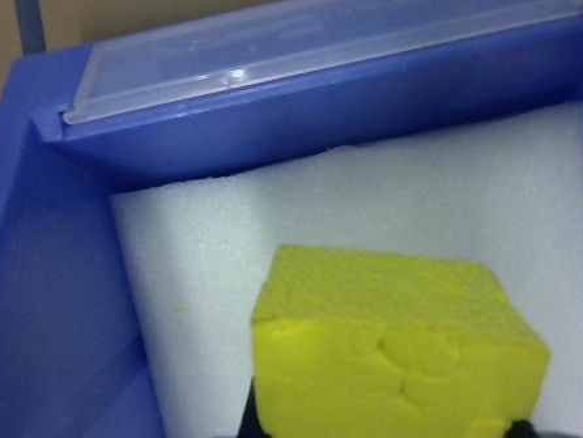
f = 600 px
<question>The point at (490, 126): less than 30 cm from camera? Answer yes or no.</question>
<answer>yes</answer>
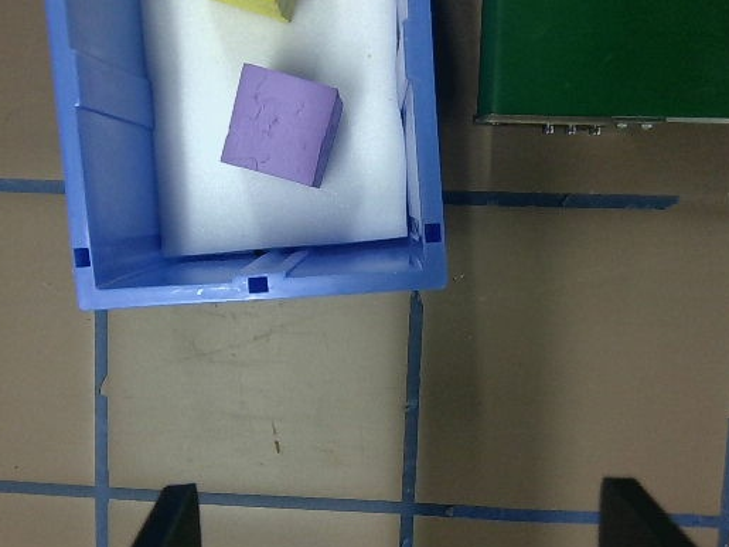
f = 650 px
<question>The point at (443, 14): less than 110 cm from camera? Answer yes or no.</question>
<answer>yes</answer>
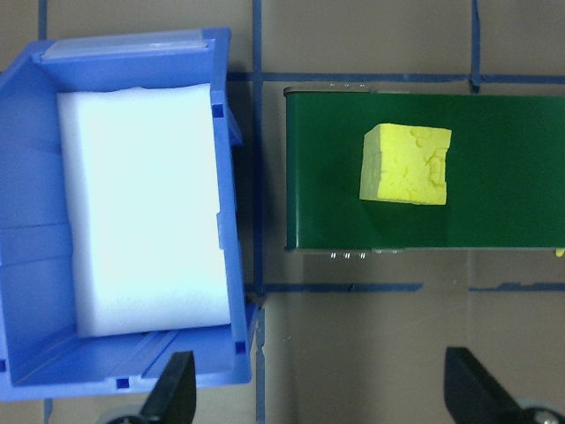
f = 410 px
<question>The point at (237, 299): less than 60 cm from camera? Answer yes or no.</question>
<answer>yes</answer>
